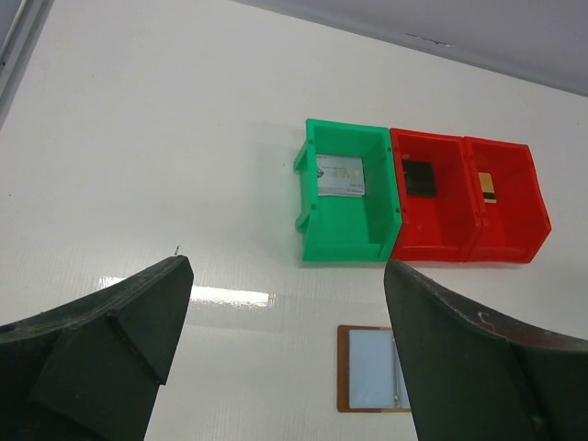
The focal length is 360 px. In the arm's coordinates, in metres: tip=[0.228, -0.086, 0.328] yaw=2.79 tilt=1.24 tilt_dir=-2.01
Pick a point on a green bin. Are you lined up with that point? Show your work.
Green bin: at (344, 229)
Going straight down, the gripper lands at: (232, 321)
Offset right in the picture ~ 0.149 m
Offset up in the picture ~ 0.131 m
Picture right, in the arm's axes = (cos(yaw), sin(yaw)) = (cos(2.79), sin(2.79)) = (-0.939, 0.344)
Picture up, in the arm's axes = (-sin(yaw), cos(yaw)) = (-0.344, -0.939)
Move = offset right * picture right + offset up * picture up = 0.149 * (-0.939, 0.344) + 0.131 * (-0.344, -0.939) = (-0.185, -0.072) m
Target = tip + move = (0.228, -0.086) + (-0.185, -0.072) = (0.043, -0.158) m
Length of the move = sqrt((-0.185)**2 + (-0.072)**2) = 0.199 m
Lined up (within 0.02 m)? 0.199 >= 0.02, so no
